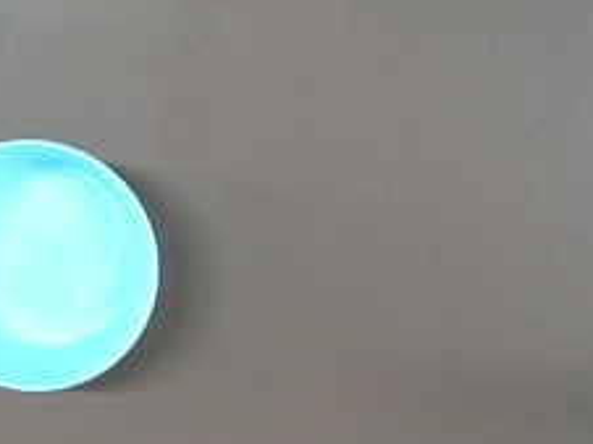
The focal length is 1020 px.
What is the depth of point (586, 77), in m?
0.501
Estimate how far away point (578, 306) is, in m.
0.521
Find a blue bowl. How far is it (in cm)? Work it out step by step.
Location: (30, 248)
Edge pixels: (32, 140), (32, 390)
Size in pixels = 390 - 140 = 250 px
True size ~ 12.0 cm
Distance from the camera = focal length * true size / size in pixels = 1020 * 12.0 / 250 = 49.0 cm
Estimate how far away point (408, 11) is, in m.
0.498
